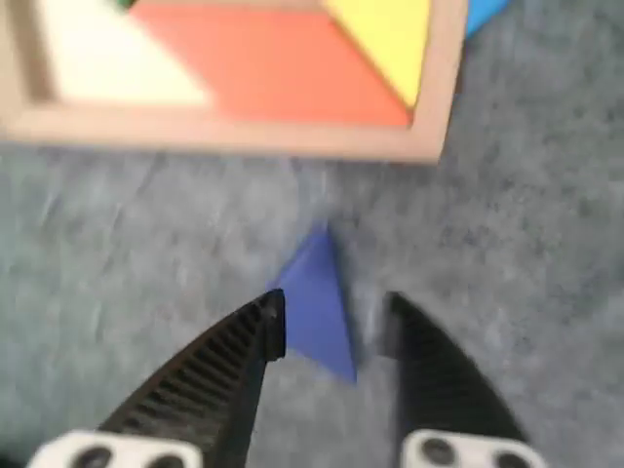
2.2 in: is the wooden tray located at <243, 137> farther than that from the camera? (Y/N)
Y
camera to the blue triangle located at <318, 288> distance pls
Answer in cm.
14.4 cm
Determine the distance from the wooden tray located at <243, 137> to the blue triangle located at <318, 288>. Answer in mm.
54 mm
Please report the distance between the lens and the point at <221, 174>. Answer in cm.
13.4 cm
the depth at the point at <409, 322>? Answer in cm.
11.5 cm
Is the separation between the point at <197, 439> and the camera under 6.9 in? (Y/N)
Y
